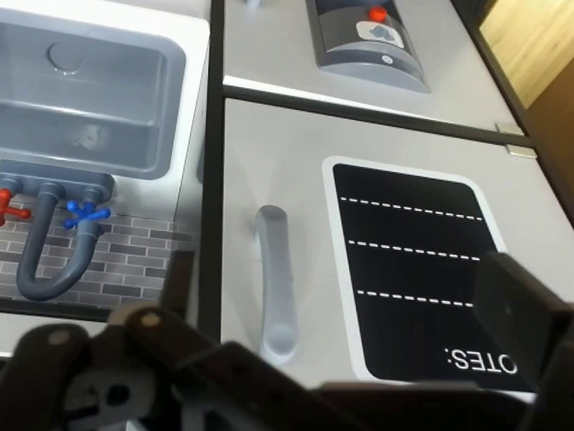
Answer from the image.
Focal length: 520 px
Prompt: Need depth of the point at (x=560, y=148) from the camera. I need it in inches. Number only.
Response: 28.7

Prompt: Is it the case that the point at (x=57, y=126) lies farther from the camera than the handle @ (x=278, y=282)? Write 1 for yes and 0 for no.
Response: 1

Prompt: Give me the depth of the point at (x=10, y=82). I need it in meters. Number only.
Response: 0.561

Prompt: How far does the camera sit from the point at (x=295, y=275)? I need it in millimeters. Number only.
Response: 322

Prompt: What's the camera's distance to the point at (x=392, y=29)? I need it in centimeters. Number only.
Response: 48.7

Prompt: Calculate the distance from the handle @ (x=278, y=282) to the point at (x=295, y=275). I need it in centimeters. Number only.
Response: 4.3

